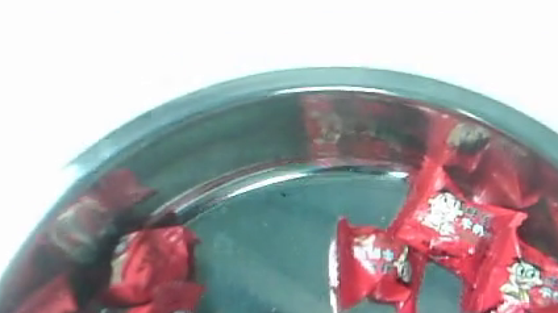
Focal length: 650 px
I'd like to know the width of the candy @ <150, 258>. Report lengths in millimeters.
24 millimeters
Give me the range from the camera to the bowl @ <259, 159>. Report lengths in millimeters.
221 millimeters
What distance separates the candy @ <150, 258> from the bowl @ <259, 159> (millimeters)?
49 millimeters
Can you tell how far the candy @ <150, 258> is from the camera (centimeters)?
20 centimeters
